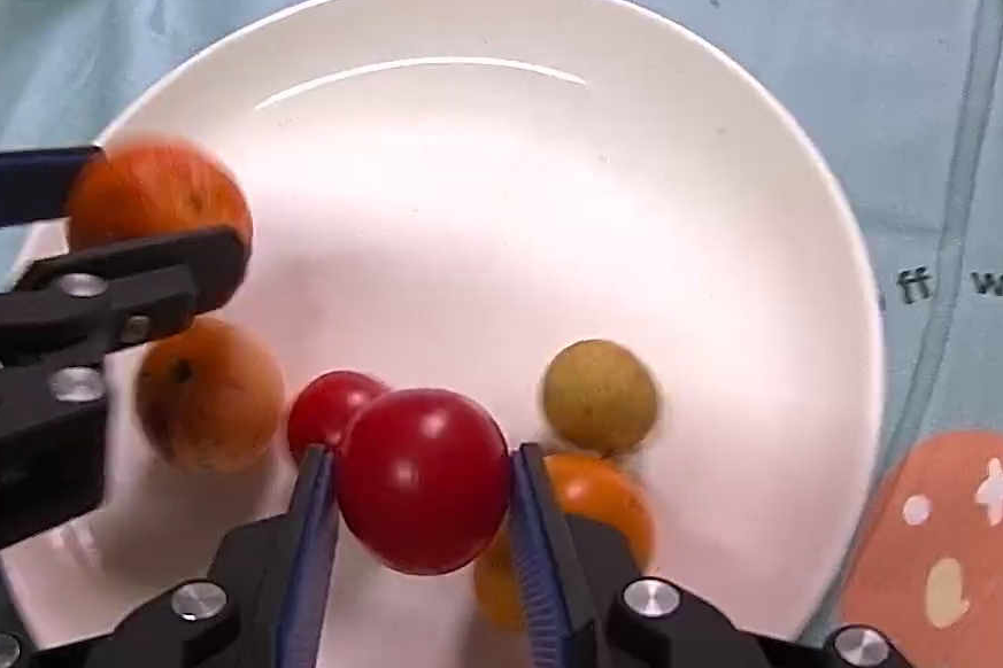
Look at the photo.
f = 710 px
> Is the width of the red fruit above 10 mm? (yes/no)
Yes
> For this image, determine the depth of the red fruit. (in millimetres) Roughly is fine.
109
